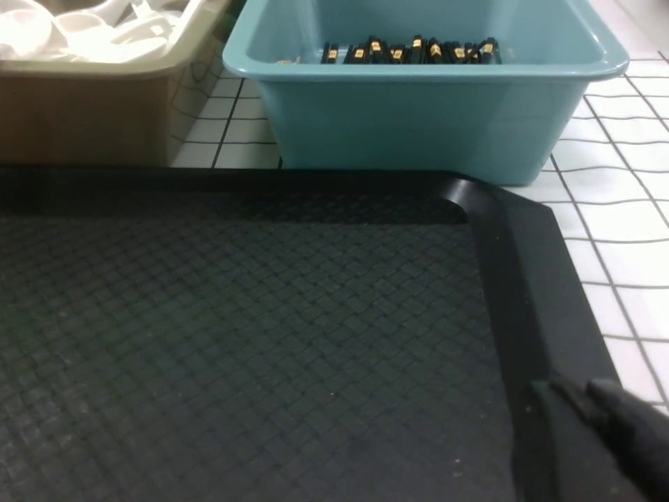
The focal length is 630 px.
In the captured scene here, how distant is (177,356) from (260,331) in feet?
0.137

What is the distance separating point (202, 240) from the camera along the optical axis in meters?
0.378

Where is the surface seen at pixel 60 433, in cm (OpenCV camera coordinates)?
(-11.9, 7.9, 27.4)

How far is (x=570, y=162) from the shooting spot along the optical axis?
0.461 m

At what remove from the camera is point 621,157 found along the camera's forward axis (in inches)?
18.31

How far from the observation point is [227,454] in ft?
0.858

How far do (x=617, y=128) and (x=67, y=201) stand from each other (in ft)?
1.345

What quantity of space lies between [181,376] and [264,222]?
0.125 m

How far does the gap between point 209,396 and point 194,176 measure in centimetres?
17.6

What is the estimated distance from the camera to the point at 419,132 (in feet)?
1.285

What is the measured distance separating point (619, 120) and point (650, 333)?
0.244 meters

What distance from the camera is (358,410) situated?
10.86 inches

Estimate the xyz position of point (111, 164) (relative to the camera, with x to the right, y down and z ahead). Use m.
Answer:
(-0.159, -0.061, 0.452)

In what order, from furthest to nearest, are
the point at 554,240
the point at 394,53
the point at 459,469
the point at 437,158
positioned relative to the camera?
the point at 394,53, the point at 437,158, the point at 554,240, the point at 459,469

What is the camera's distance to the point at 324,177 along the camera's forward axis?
40.5 cm

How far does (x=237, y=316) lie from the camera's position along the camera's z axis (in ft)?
1.070

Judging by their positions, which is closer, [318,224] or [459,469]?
[459,469]

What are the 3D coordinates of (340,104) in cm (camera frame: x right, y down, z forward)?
(0.4, -8.7, 37.6)

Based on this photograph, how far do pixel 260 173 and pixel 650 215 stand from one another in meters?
0.253

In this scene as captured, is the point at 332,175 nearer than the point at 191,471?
No

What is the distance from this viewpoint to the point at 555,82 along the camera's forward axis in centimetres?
34.3

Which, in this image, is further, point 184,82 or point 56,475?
point 184,82

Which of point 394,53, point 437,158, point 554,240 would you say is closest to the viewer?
point 554,240
